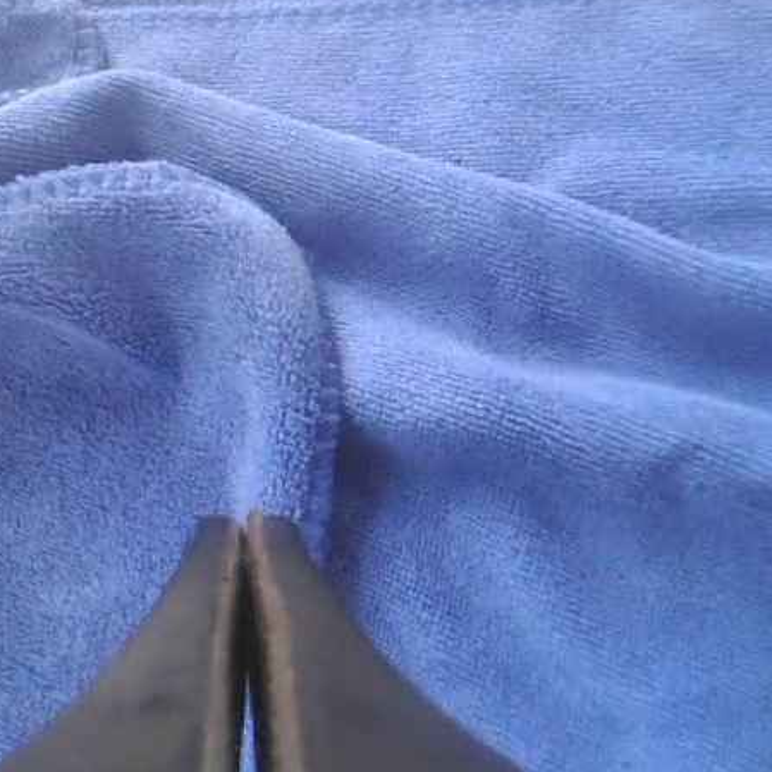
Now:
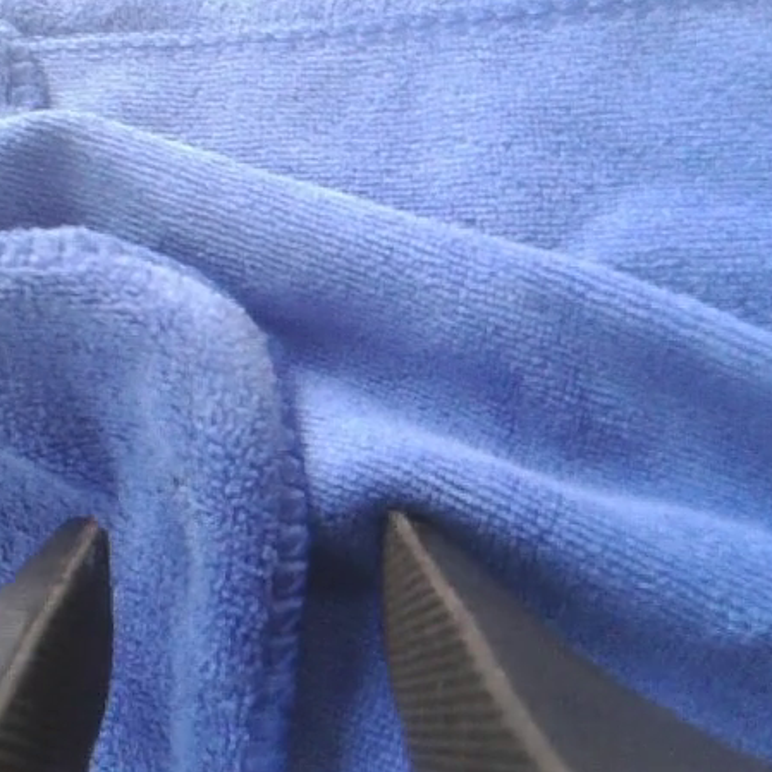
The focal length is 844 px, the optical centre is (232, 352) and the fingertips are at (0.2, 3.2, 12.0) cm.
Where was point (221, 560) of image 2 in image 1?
[277, 412]
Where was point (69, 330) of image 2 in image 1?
[153, 242]
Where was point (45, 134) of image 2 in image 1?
[122, 89]
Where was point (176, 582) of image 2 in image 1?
[232, 439]
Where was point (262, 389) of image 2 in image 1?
[304, 286]
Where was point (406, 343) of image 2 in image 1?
[409, 255]
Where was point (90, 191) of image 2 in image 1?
[156, 136]
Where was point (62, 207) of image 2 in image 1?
[133, 148]
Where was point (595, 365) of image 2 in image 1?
[552, 268]
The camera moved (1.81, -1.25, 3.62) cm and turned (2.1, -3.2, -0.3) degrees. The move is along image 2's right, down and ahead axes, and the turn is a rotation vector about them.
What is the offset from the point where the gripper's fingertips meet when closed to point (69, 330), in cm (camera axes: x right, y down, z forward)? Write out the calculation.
Same point in image 1: (153, 242)
Lens distortion: small
With the camera's turn undone = (153, 242) rotated by (-2.1, 3.2, 0.3) degrees = (201, 273)
Disparity in x = 201 − 69 = 132 px
Pixels from centre = 201 − 232 = -31 px
Depth = (focal length × move right − pixels from centre × move ahead) / disparity = (844 × 1.81 − (-31) × 3.62) / 132 = (1527.64 − (-112.22)) / 132 = 1639.86 / 132 = 12.4 cm
Right of the camera = (x − centre x) × depth / focal length = (69 − 232) × 12.4 / 844 = -2.4 cm
Down from the camera = (y − centre y) × depth / focal length = (330 − 352) × 12.4 / 844 = -0.3 cm
From the fingertips = (right, down, depth) − fingertips = (-2.4, -0.3, 12.4) − (0.2, 3.2, 12.0) = (-2.6, -3.5, 0.4) cm
Between the fingers? no
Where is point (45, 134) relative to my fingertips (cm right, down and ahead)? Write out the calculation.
Same point in image 1: (122, 89)
Lens distortion: small
With the camera's turn undone = (122, 89) rotated by (-2.1, 3.2, 0.3) degrees = (172, 124)
Disparity in x = 172 − 45 = 127 px
Pixels from centre = 172 − 232 = -60 px
Depth = (focal length × move right − pixels from centre × move ahead) / disparity = (844 × 1.81 − (-60) × 3.62) / 127 = (1527.64 − (-217.2)) / 127 = 1744.84 / 127 = 13.7 cm
Right of the camera = (x − centre x) × depth / focal length = (45 − 232) × 13.7 / 844 = -3.0 cm
Down from the camera = (y − centre y) × depth / focal length = (134 − 352) × 13.7 / 844 = -3.5 cm
From the fingertips = (right, down, depth) − fingertips = (-3.0, -3.5, 13.7) − (0.2, 3.2, 12.0) = (-3.2, -6.7, 1.7) cm
Between the fingers? no
